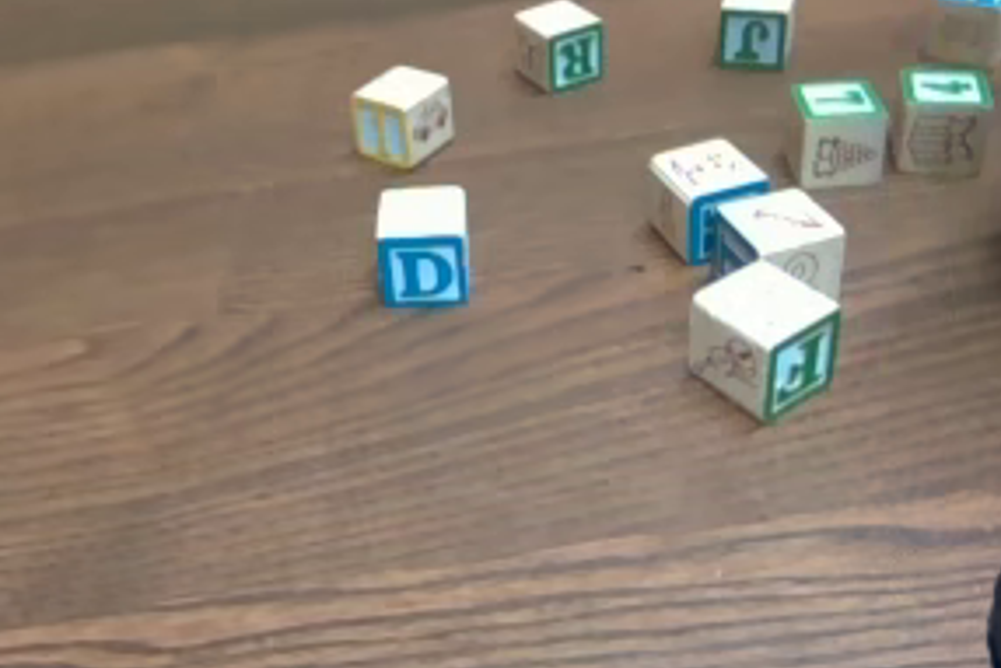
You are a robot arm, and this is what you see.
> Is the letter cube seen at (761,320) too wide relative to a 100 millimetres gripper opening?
no
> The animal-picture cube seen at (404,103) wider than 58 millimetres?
no
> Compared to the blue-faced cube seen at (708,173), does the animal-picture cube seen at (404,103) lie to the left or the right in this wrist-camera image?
left
